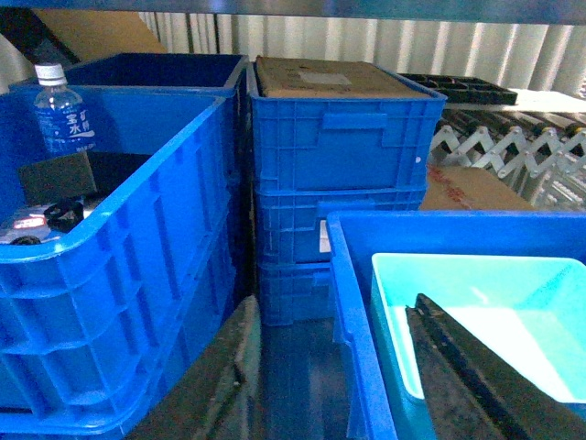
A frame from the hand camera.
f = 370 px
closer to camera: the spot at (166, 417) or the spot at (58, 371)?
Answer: the spot at (166, 417)
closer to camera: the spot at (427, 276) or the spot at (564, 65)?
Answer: the spot at (427, 276)
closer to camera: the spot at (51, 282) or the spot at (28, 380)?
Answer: the spot at (51, 282)
